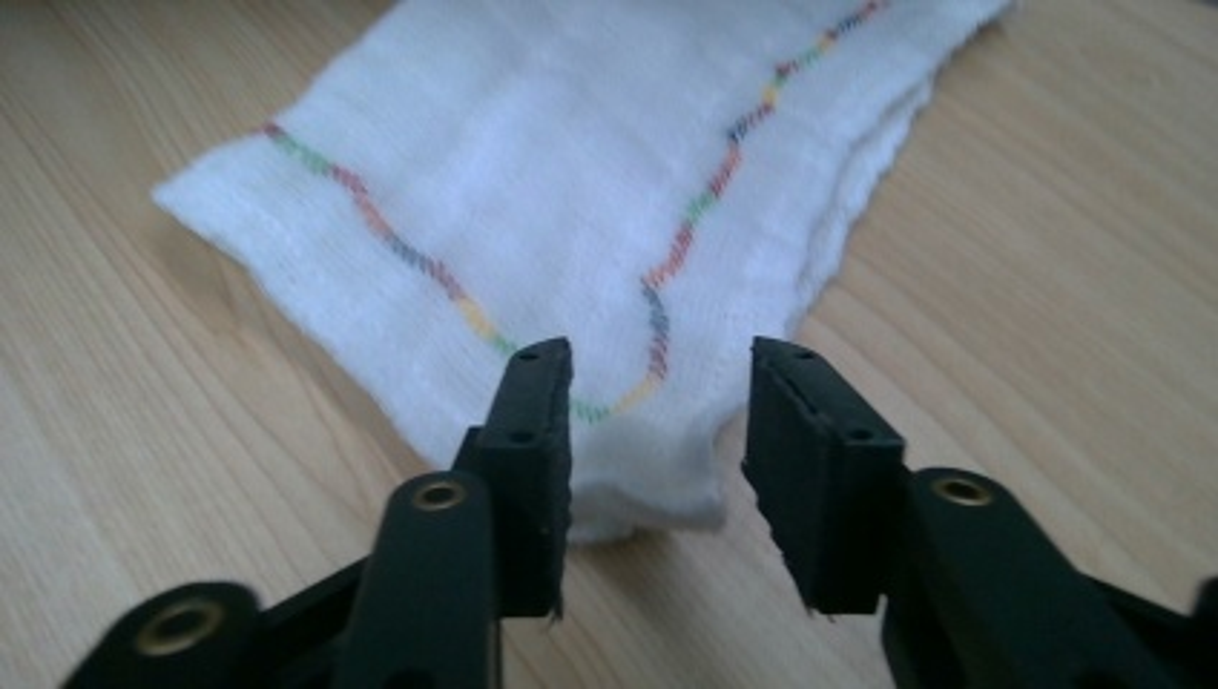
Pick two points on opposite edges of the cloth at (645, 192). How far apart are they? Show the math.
Real size ≈ 14.6 cm
Endpoints: (365, 37), (820, 289)
Size in pixels = sqrt((820 - 365)^2 + (289 - 37)^2) = 520 px
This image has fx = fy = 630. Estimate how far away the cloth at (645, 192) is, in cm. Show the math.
Depth = focal length * real size / size in pixels = 630 * 14.6 / 520 = 17.7 cm
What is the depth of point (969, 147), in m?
0.20
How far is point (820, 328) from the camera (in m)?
0.16
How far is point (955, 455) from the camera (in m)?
0.15
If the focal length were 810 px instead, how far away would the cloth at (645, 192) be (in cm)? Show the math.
Depth = focal length * real size / size in pixels = 810 * 14.6 / 520 = 22.7 cm
